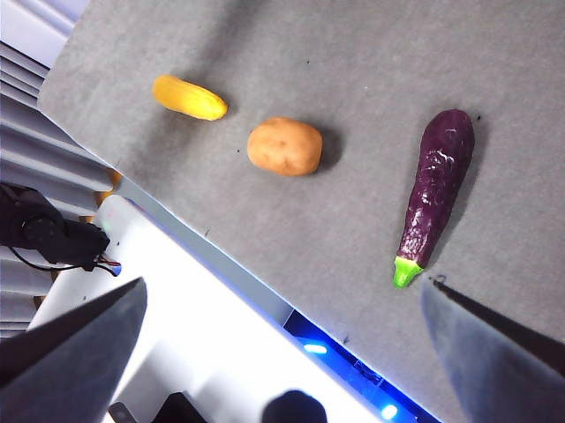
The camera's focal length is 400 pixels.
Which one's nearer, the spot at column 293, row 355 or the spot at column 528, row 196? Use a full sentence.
Comparing how far the spot at column 293, row 355 and the spot at column 528, row 196 are from the camera, the nearer is the spot at column 528, row 196.
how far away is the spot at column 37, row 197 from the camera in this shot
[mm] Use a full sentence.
Measured from the camera, the spot at column 37, row 197 is 487 millimeters away.
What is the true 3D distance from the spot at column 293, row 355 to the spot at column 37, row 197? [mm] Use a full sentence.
The distance of the spot at column 293, row 355 from the spot at column 37, row 197 is about 361 millimeters.
